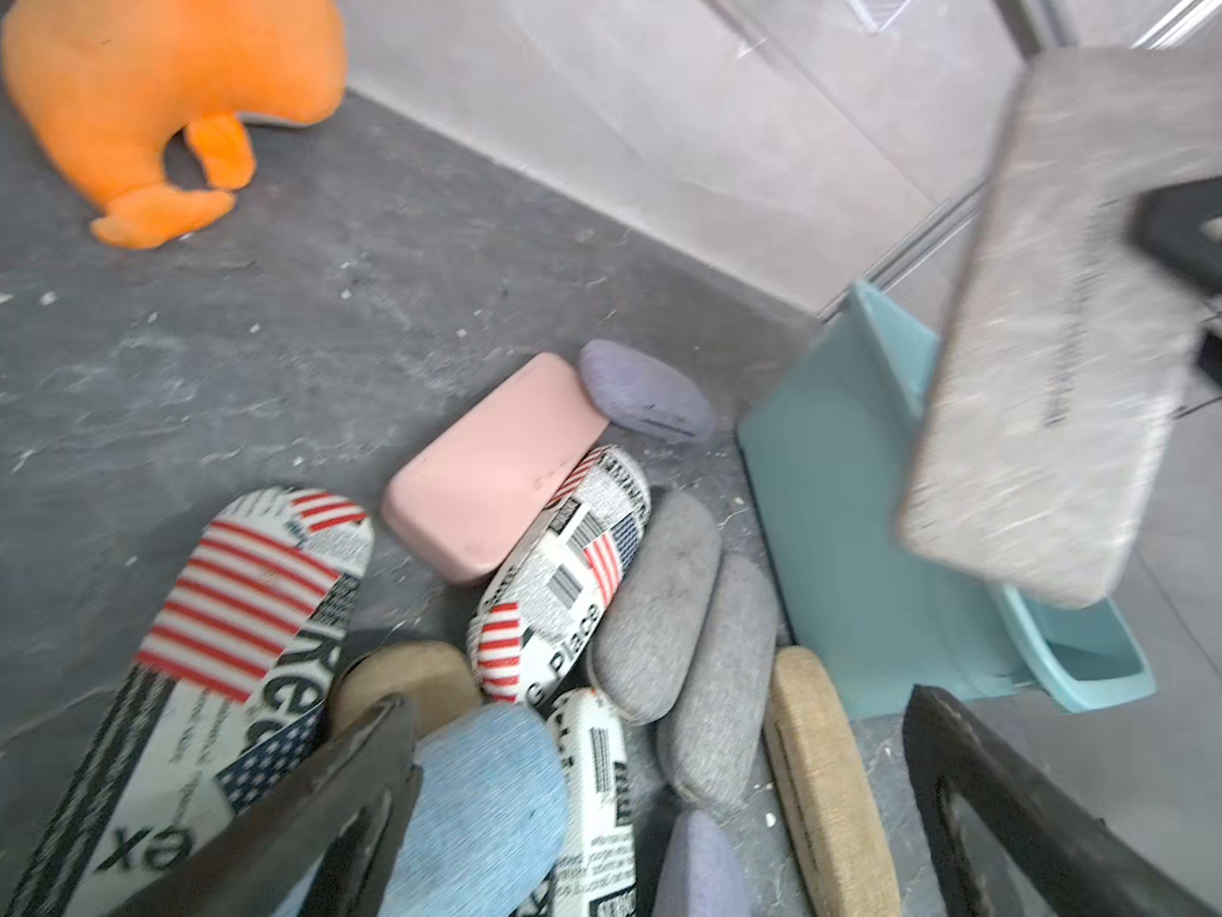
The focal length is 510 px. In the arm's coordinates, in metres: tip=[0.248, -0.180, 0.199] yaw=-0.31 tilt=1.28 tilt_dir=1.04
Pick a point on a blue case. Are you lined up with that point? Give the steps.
Blue case: at (482, 802)
Spot straight below the gripper: (447, 820)
Gap right in the image ≈ 0.011 m
Gap up in the image ≈ 0.006 m
Image right, in the arm's axes = (cos(yaw), sin(yaw)) = (cos(-0.31), sin(-0.31)) = (0.952, -0.305)
Image up, in the arm's axes = (-sin(yaw), cos(yaw)) = (0.305, 0.952)
Move = gap right × image right + gap up × image up = 0.011 × (0.952, -0.305) + 0.006 × (0.305, 0.952) = (0.012, 0.002) m
Target = tip + move = (0.248, -0.180) + (0.012, 0.002) = (0.260, -0.178) m
Length of the move = √(0.012² + 0.002²) = 0.012 m
Lined up (within 0.02 m)? 0.012 < 0.02, so yes
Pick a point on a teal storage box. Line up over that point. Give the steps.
Teal storage box: at (845, 507)
Spot straight below the gripper: (447, 820)
Gap right in the image ≈ 0.240 m
Gap up in the image ≈ 0.202 m
Image right, in the arm's axes = (cos(yaw), sin(yaw)) = (cos(-0.31), sin(-0.31)) = (0.952, -0.305)
Image up, in the arm's axes = (-sin(yaw), cos(yaw)) = (0.305, 0.952)
Move = gap right × image right + gap up × image up = 0.240 × (0.952, -0.305) + 0.202 × (0.305, 0.952) = (0.290, 0.119) m
Target = tip + move = (0.248, -0.180) + (0.290, 0.119) = (0.538, -0.061) m
Length of the move = √(0.290² + 0.119²) = 0.313 m
Lined up already (within 0.02 m)? 0.313 ≥ 0.02, so no
